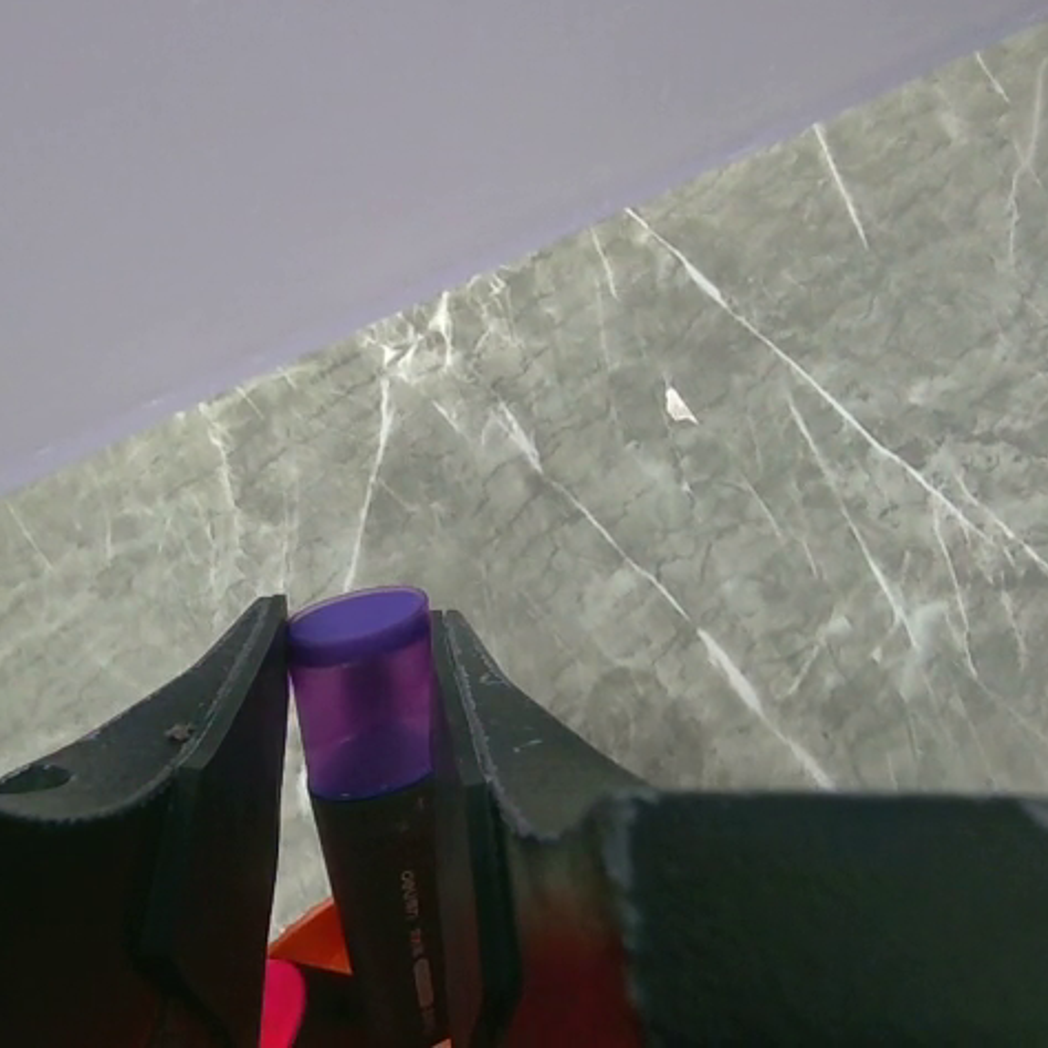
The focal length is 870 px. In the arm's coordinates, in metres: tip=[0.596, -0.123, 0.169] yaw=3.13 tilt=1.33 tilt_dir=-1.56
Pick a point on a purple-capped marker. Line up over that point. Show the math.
Purple-capped marker: pixel (361, 648)
Spot straight below the gripper: (365, 625)
Offset right in the image ≈ 0.002 m
Offset up in the image ≈ -0.009 m
Image right, in the arm's axes = (cos(yaw), sin(yaw)) = (cos(3.13), sin(3.13)) = (-1.000, 0.012)
Image up, in the arm's axes = (-sin(yaw), cos(yaw)) = (-0.012, -1.000)
Move = offset right × image right + offset up × image up = 0.002 × (-1.000, 0.012) + (-0.009) × (-0.012, -1.000) = (-0.002, 0.009) m
New position = tip + move = (0.596, -0.123) + (-0.002, 0.009) = (0.594, -0.114) m
Distance to move = √((-0.002)² + 0.009²) = 0.009 m
Already lined up (within 0.02 m)? 0.009 < 0.02, so yes
